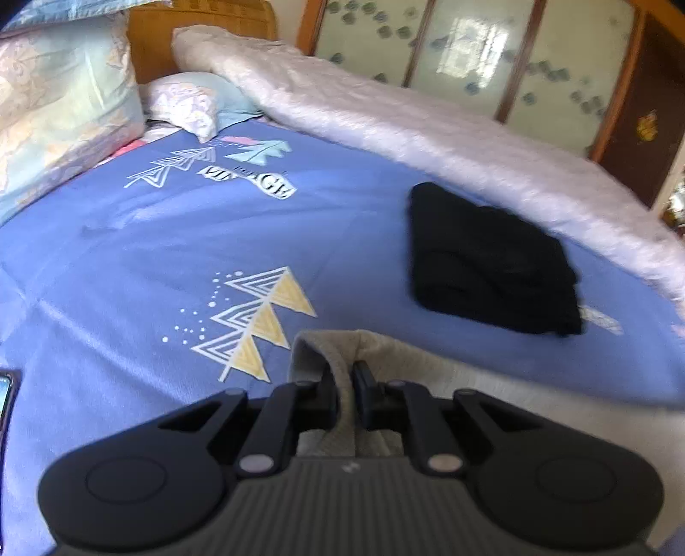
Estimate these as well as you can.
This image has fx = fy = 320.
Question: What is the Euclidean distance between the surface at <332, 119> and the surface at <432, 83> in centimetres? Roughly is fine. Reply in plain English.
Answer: roughly 135 centimeters

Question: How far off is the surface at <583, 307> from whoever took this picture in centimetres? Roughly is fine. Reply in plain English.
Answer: Roughly 39 centimeters from the viewpoint.

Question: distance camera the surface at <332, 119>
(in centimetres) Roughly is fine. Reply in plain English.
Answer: 61 centimeters or so.

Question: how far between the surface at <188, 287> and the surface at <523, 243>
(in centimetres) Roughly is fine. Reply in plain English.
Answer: Just about 36 centimeters.

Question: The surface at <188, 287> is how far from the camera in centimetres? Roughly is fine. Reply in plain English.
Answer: Estimated at 25 centimeters.

